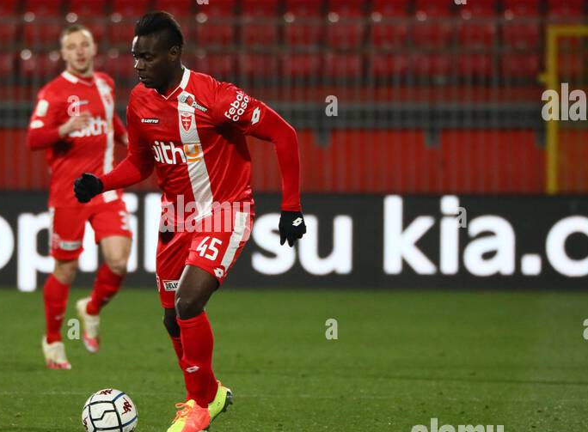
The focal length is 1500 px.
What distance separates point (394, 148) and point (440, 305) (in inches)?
103

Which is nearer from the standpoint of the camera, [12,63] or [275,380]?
[275,380]

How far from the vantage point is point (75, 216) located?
936cm

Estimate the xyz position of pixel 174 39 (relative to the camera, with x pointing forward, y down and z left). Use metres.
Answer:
(6.29, -0.74, 0.50)

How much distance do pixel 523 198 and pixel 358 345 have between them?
437cm

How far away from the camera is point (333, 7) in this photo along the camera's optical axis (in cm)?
1787

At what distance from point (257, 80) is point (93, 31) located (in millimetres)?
2135

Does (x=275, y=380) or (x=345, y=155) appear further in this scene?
(x=345, y=155)

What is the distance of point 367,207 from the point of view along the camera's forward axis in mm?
14169

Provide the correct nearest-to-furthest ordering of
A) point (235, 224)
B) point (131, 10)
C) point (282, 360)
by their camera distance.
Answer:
point (235, 224)
point (282, 360)
point (131, 10)

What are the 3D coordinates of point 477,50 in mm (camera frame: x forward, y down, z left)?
(15483, -1689, -1866)

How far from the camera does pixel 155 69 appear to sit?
627 cm

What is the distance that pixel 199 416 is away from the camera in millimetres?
6286

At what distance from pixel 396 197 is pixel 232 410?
23.5ft

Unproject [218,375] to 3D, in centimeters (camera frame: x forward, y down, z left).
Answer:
(859, 92, 43)

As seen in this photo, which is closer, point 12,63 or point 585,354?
point 585,354

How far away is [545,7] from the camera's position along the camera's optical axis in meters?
17.8

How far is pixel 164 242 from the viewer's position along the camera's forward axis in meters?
6.74

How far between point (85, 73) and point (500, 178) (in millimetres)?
6708

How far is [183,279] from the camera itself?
6.34 m

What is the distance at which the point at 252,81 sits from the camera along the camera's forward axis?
1538 centimetres

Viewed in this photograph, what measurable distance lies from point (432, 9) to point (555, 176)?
144 inches

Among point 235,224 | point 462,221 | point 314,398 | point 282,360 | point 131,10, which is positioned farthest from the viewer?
point 131,10
